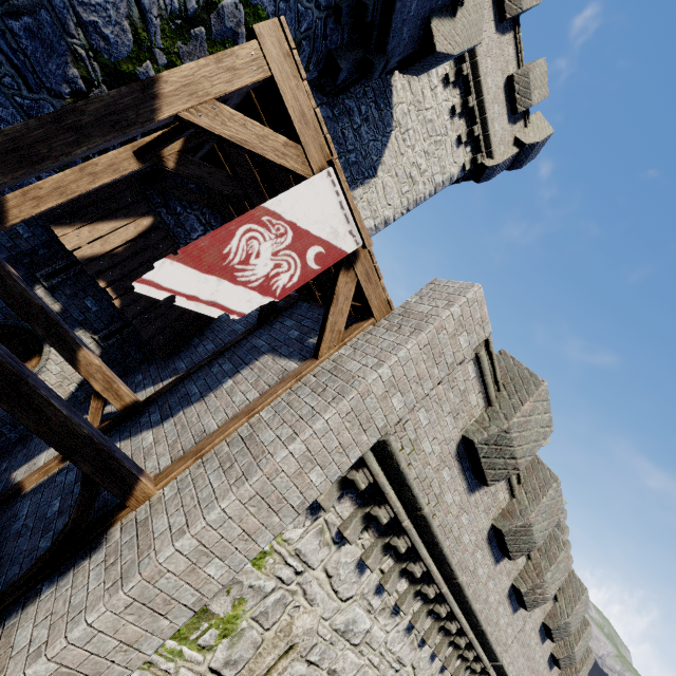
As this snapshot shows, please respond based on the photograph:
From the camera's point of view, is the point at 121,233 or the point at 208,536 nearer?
the point at 208,536

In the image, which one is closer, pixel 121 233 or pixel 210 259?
pixel 210 259

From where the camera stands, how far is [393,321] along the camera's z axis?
212 inches

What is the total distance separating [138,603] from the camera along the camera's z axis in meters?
3.48

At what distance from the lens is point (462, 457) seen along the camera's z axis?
611cm

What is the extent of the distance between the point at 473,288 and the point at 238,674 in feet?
22.5

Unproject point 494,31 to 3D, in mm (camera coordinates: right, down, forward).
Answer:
(5605, -10965, 12078)

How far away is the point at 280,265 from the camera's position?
4.30m

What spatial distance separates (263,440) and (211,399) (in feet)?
6.09

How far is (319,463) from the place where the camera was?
433 centimetres

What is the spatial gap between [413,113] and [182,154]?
891cm

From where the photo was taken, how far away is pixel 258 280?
4.19 metres

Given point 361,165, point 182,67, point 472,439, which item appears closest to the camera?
point 182,67

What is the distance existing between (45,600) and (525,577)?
1012cm

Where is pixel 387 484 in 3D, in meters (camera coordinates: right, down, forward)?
(0.77, 2.29, 5.28)

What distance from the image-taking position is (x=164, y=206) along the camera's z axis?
8.34 metres

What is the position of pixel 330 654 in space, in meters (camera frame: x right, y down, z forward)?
(-0.15, 5.83, 6.23)

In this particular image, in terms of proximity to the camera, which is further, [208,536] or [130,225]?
[130,225]

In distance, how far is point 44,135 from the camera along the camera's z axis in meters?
3.05

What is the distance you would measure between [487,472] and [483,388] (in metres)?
1.58

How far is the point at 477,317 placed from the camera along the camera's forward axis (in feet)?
17.6

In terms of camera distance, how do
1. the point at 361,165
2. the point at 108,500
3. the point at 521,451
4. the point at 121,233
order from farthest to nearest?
the point at 361,165, the point at 121,233, the point at 521,451, the point at 108,500

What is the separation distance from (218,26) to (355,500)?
828 cm
